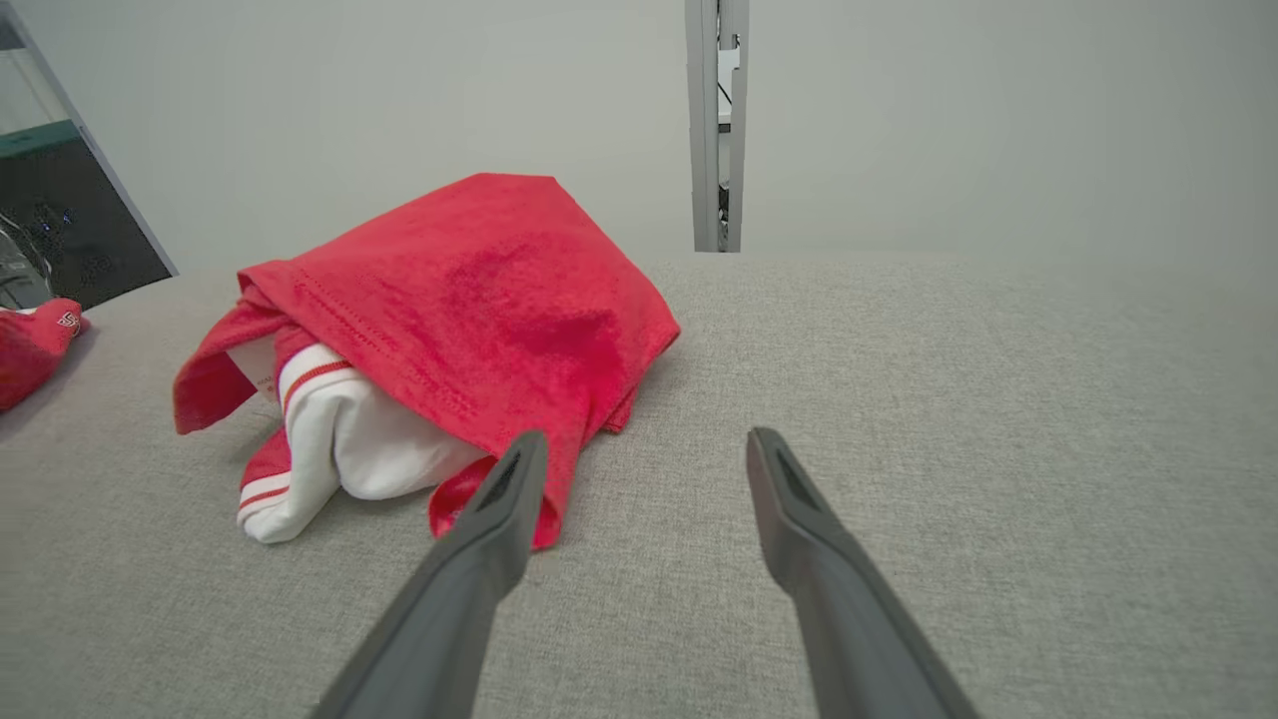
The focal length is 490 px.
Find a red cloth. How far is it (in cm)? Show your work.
Pixel: (476, 296)
Edge pixels: (291, 261), (589, 438)
Size in the image = sqrt((589 - 291)**2 + (438 - 261)**2) = 347 px
Real size ~ 13.4 cm
Depth = focal length * real size / size in the image = 490 * 13.4 / 347 = 18.9 cm
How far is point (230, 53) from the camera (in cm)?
64.6
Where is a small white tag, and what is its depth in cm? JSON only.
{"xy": [251, 356], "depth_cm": 19.4}
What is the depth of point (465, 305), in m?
0.199
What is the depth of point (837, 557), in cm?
7.5
